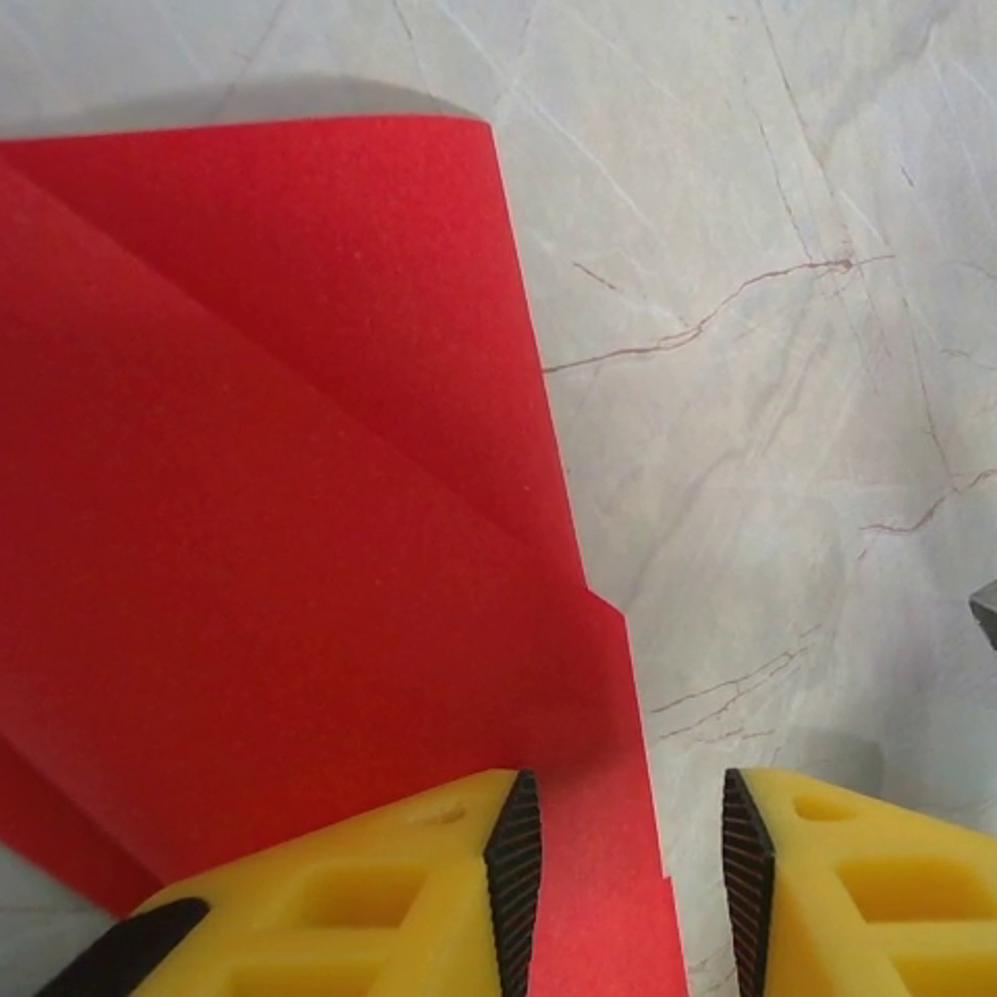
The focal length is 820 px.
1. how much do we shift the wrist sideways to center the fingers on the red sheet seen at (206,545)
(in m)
0.036 metres to the left
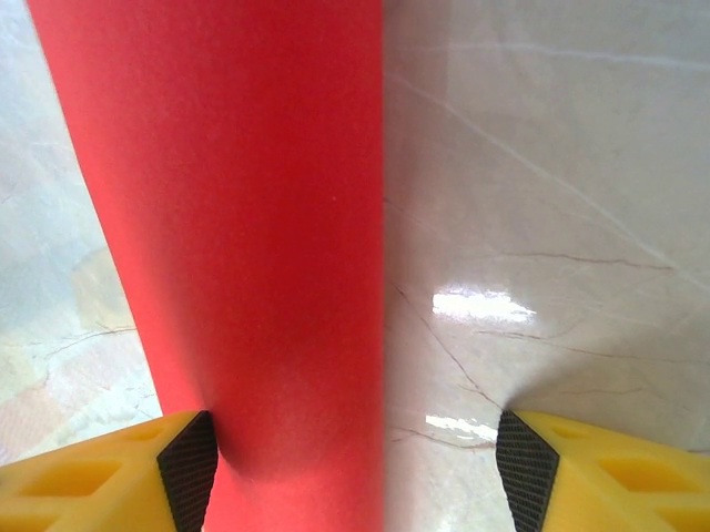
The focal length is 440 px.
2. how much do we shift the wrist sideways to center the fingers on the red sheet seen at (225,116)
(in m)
0.021 metres to the left
